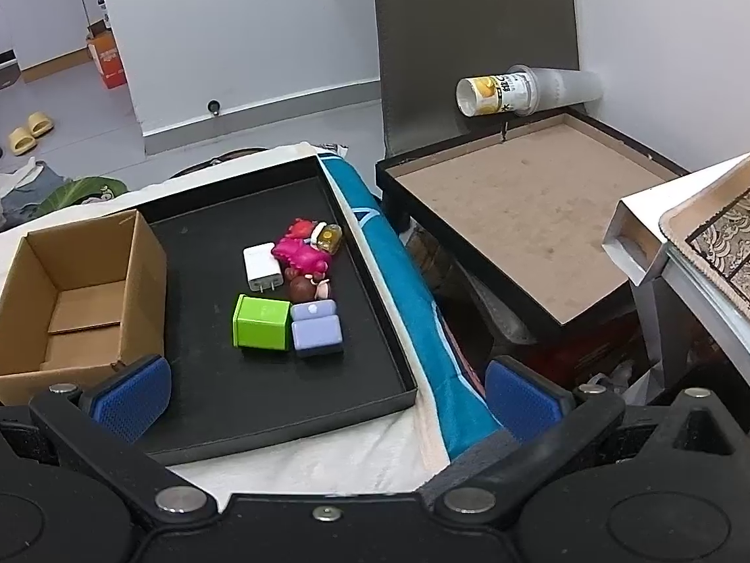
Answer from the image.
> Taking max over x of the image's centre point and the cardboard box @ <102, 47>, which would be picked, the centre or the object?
The centre.
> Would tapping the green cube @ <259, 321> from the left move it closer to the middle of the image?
Yes.
